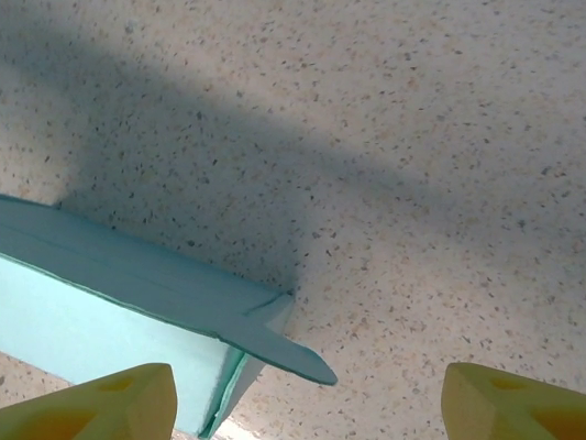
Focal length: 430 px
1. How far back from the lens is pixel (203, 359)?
Roughly 135 millimetres.
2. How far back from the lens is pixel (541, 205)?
Roughly 227 millimetres.
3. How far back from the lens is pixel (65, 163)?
Roughly 260 millimetres.
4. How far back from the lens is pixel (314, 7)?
Roughly 252 millimetres.
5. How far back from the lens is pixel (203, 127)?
Roughly 252 millimetres.
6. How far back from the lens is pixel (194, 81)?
Roughly 255 millimetres.
